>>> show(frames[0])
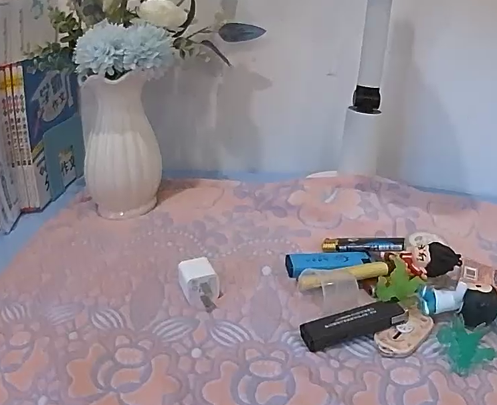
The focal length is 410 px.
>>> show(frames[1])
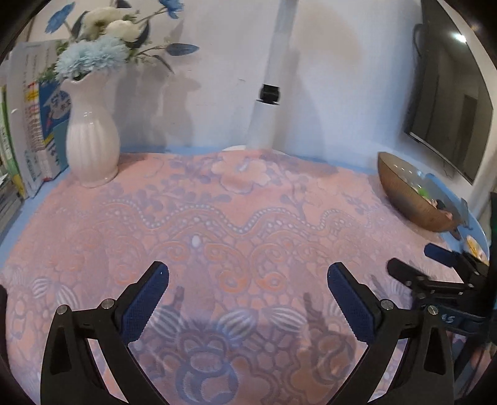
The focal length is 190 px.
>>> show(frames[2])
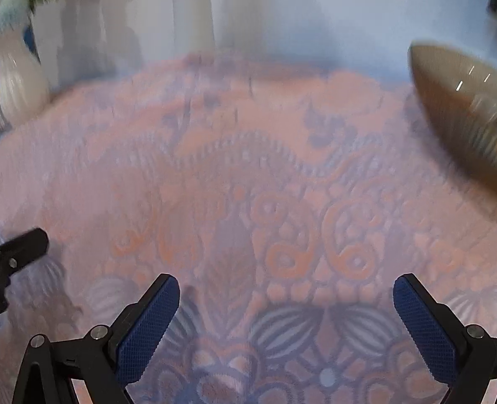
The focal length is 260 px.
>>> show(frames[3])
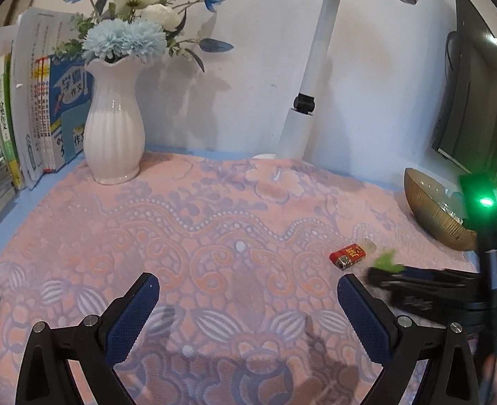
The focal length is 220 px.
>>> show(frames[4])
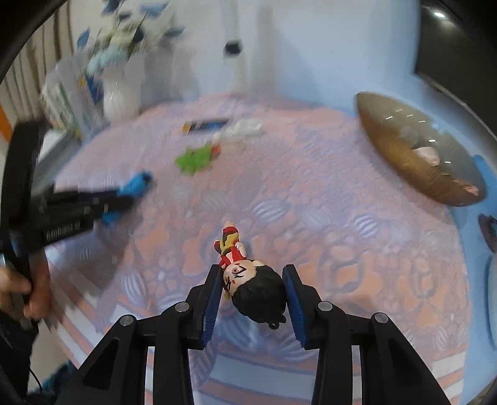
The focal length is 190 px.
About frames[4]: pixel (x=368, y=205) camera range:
18.1 centimeters
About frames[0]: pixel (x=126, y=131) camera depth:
43.8 centimeters
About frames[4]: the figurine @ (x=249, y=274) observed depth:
10.6 centimeters
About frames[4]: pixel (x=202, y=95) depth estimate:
43.7 centimeters
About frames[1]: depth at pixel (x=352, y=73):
31.0 centimeters
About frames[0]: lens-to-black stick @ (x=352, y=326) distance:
27.8 centimeters
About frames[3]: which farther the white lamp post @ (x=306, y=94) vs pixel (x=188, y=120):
Pixel (x=188, y=120)
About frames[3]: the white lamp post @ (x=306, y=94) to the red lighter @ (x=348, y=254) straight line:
25.5 centimeters
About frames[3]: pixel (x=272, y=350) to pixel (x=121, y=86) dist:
31.1 centimeters
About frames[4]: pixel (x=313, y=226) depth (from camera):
17.2 centimeters
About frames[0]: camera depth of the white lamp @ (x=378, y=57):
45.9 centimeters
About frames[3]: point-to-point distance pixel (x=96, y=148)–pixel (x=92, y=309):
19.5 centimeters
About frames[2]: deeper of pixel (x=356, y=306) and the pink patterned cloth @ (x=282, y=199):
The pink patterned cloth @ (x=282, y=199)
